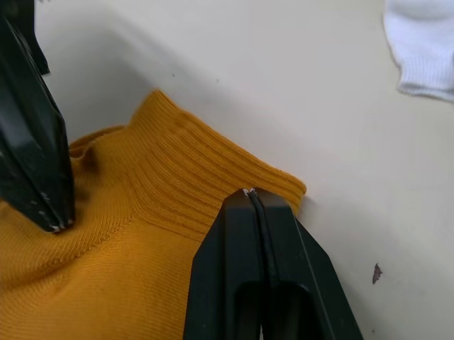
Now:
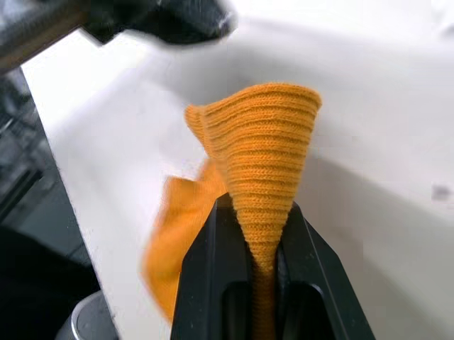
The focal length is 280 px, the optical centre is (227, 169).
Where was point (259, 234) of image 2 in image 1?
moved
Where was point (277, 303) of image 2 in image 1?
on the gripper
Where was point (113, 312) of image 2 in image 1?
out of view
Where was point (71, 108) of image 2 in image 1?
out of view
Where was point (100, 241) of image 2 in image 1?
out of view
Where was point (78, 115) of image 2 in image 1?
out of view
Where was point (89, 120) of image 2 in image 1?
out of view
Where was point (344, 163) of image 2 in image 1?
hidden
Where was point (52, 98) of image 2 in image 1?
out of view
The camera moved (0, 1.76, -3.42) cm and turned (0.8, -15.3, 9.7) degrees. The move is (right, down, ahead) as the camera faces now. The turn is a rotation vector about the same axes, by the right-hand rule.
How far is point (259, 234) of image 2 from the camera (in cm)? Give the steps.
Match in image 1: it moved, so can't triangulate
Depth by eye ≈ 6.4 cm
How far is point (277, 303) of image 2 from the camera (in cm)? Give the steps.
Match in image 1: it moves with the camera, so can't triangulate
Depth by eye ≈ 6.2 cm
